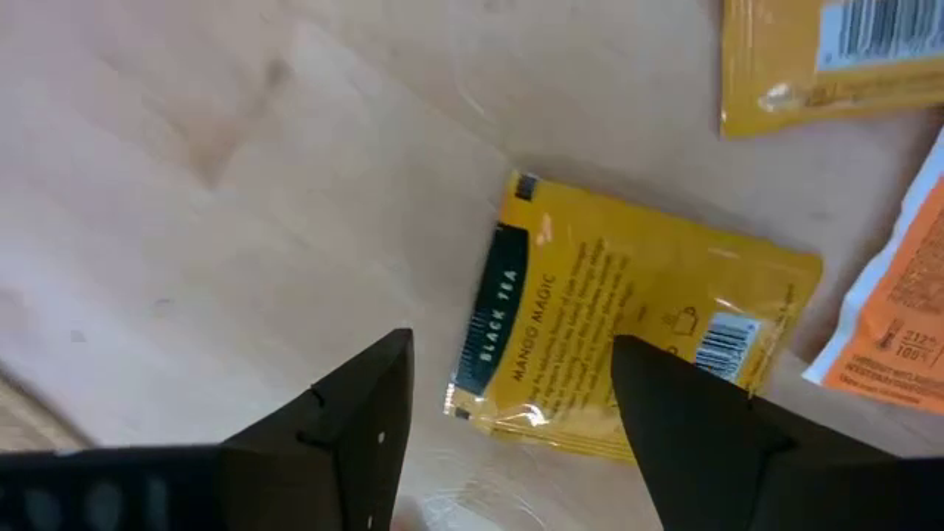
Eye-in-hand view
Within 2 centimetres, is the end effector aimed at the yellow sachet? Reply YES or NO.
NO.
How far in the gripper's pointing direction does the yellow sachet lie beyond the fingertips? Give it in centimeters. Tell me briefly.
0.6 centimetres.
